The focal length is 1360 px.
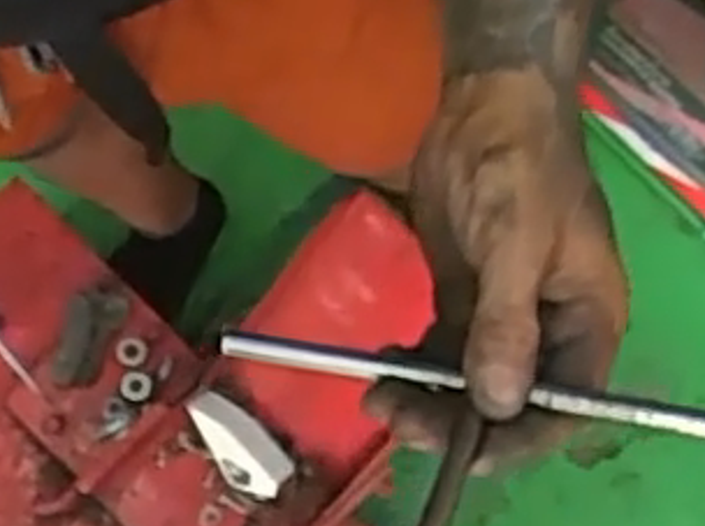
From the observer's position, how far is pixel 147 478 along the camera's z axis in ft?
3.87

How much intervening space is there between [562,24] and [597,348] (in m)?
0.12

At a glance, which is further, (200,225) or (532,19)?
(200,225)

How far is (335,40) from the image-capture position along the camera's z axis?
2.313 feet

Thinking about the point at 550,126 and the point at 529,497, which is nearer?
the point at 550,126

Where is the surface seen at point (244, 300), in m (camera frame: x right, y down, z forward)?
(-0.110, 0.038, 1.382)

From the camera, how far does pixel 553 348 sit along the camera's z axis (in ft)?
1.55

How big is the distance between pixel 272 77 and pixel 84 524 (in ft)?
2.01

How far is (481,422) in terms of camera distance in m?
0.45

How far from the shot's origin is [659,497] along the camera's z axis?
4.445ft

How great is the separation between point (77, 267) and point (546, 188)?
83.2cm

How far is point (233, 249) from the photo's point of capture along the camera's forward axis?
1402 mm

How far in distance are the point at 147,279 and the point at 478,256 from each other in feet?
2.96

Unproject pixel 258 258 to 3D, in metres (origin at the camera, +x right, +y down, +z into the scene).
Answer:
(-0.096, -0.005, 1.391)

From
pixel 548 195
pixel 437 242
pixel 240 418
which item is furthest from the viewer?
pixel 240 418

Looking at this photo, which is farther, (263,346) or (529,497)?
(529,497)

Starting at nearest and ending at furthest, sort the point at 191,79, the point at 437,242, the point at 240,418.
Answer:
1. the point at 437,242
2. the point at 191,79
3. the point at 240,418

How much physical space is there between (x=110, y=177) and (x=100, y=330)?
5.42 inches

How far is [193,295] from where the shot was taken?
1.39 meters

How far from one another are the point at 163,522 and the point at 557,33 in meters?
0.79

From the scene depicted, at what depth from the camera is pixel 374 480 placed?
3.800ft

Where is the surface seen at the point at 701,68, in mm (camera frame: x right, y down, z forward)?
(317, -177, 1238)

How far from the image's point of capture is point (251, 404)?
1179 millimetres
